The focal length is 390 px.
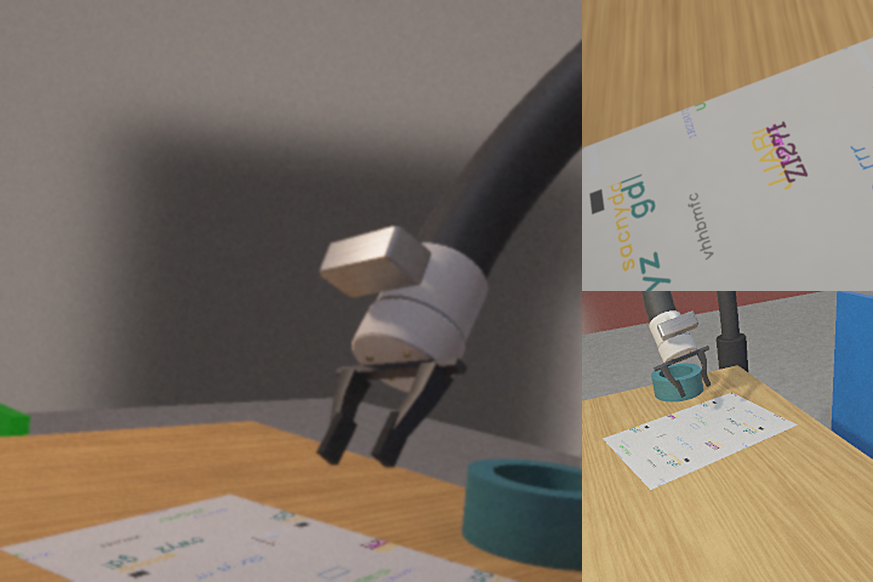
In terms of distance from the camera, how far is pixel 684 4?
0.855 ft

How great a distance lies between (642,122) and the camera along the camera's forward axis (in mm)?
224

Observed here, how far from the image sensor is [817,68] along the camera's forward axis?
214 mm

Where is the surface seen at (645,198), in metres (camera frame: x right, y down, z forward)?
(-0.042, 0.027, 0.201)

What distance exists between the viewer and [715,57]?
234 millimetres

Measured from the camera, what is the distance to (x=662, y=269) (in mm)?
182

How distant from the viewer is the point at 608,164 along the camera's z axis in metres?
0.215

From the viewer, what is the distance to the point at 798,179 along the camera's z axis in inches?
7.38

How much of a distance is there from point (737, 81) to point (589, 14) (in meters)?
0.129

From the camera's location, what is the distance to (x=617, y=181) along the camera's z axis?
0.209 meters

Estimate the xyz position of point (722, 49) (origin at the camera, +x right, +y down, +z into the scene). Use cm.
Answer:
(-0.3, -5.8, 23.5)

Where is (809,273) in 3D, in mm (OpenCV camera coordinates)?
(35, 54, 167)

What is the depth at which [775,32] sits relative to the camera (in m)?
0.232
